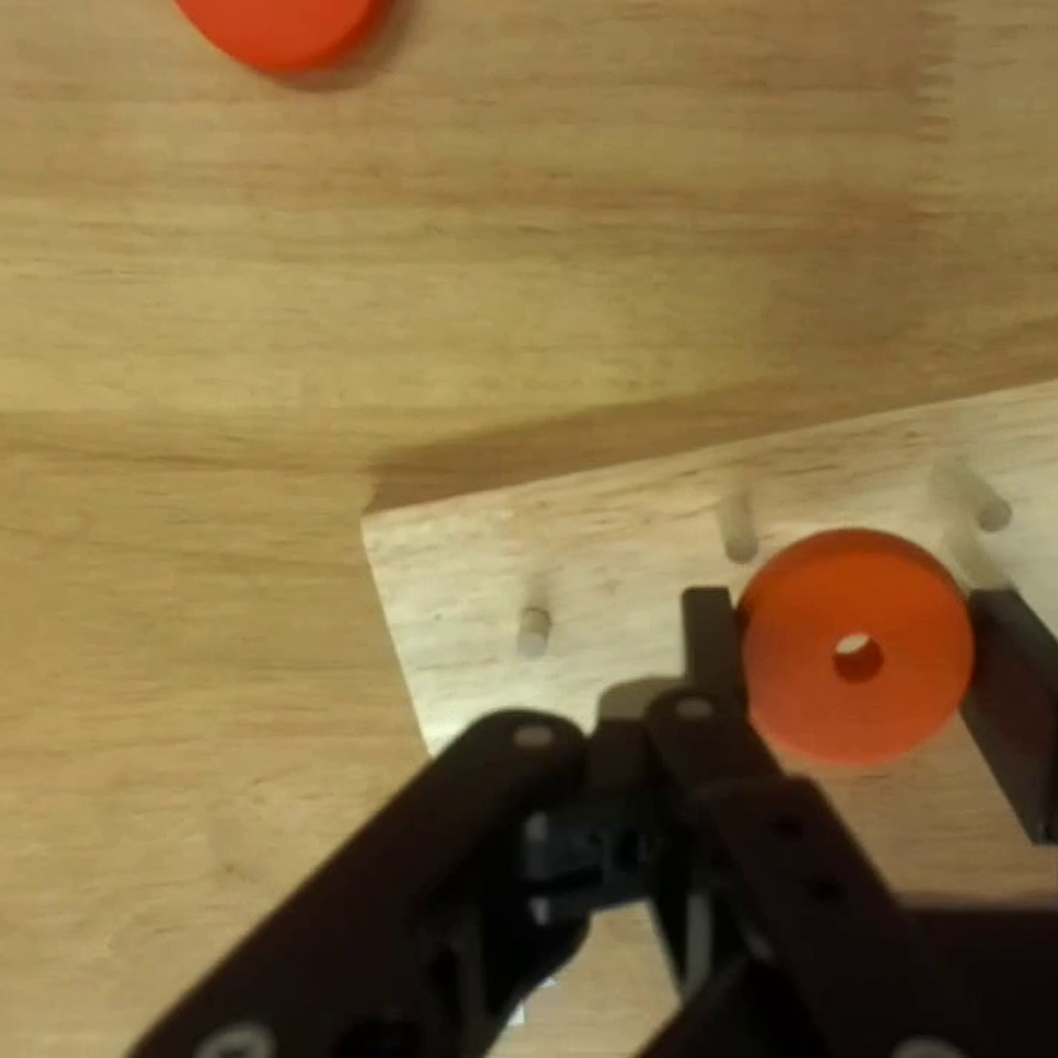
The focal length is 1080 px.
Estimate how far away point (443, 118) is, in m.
0.184
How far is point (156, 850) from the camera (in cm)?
22.9
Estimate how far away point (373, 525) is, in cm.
19.6
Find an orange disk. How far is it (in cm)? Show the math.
Position in the image: (861, 595)
Endpoints: (849, 528), (868, 765)
Size in the image = sqrt((868 - 849)^2 + (765 - 528)^2) = 238 px
True size ≈ 3.6 cm
Distance = focal length * true size / size in the image = 1080 * 3.6 / 238 = 16.3 cm
